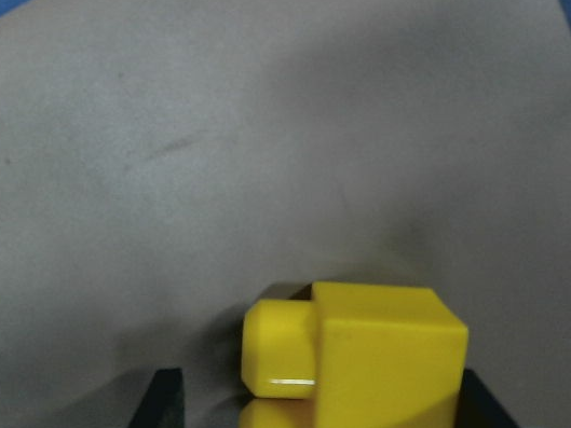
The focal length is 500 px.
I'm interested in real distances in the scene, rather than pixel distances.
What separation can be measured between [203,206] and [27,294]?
63 mm

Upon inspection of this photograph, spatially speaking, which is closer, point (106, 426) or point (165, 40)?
point (165, 40)

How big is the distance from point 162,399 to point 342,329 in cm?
5.0

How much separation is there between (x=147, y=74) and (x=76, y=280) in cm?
6.8

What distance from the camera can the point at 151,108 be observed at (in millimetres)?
147

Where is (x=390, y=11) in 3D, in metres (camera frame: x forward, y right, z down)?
(0.145, 0.031, -0.060)

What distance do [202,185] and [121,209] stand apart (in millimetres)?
26

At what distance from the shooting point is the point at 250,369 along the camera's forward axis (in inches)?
5.53

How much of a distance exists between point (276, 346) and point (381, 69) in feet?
0.284

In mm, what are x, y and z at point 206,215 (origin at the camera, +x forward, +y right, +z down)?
(155, -24, 0)

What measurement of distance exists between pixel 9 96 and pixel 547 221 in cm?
17.1

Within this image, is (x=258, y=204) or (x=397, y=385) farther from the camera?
(x=258, y=204)

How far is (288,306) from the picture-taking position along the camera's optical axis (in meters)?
0.141

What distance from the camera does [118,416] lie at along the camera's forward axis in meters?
0.169

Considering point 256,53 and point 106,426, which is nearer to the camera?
point 256,53

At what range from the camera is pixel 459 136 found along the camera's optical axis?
15.5 cm

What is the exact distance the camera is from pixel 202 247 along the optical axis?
0.516ft

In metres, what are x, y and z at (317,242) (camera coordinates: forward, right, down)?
(0.158, 0.010, 0.009)

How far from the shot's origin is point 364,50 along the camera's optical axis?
0.483 ft

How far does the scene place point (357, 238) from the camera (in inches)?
6.26

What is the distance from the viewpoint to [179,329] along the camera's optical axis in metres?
0.163
